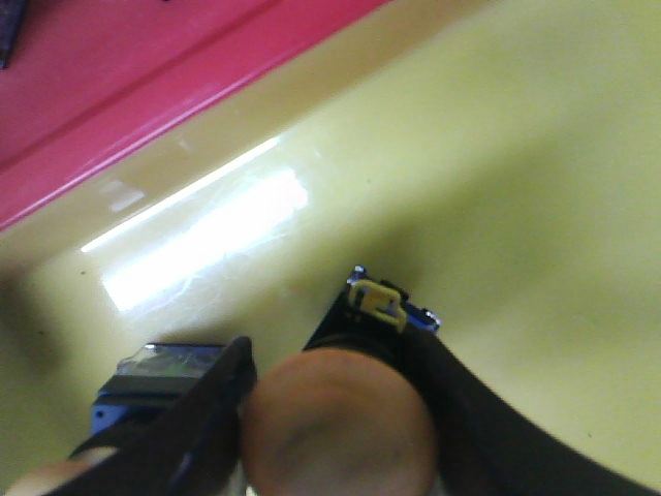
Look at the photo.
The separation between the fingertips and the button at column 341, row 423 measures 0.04 meters.
